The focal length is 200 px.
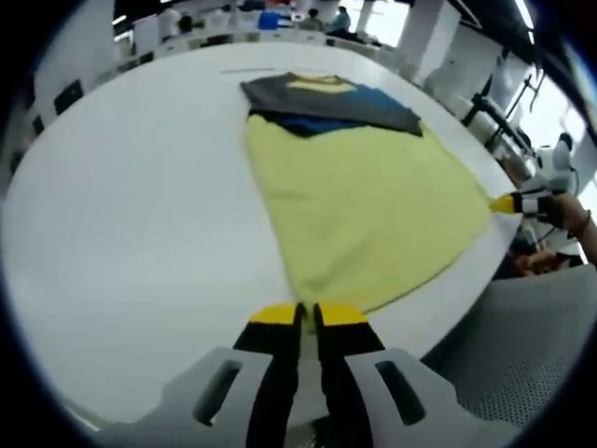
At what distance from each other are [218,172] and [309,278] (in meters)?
0.12

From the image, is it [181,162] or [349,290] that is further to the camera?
[181,162]

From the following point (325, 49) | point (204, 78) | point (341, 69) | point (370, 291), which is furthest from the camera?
point (325, 49)

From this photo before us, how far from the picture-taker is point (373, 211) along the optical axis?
6.81 inches

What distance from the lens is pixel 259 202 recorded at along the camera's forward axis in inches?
6.24

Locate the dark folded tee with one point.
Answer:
[326,101]

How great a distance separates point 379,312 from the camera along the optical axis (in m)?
0.12

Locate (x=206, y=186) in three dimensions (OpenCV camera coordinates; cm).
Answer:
(-8.9, -2.9, 15.9)

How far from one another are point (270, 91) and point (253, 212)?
0.777ft

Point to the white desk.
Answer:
[131, 197]

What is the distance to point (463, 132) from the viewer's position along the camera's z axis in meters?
0.42

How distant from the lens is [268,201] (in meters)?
0.16

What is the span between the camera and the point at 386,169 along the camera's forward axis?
0.21 metres

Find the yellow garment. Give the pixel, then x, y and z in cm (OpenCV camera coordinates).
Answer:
(360,205), at (4.9, -1.2, 17.4)

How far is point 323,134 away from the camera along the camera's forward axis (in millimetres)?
226

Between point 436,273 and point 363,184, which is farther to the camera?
point 363,184

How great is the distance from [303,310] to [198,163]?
0.17m

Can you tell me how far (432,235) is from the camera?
0.17 metres

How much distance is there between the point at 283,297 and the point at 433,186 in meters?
0.22

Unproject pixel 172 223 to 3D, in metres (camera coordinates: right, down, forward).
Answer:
(-0.108, 0.004, 0.134)
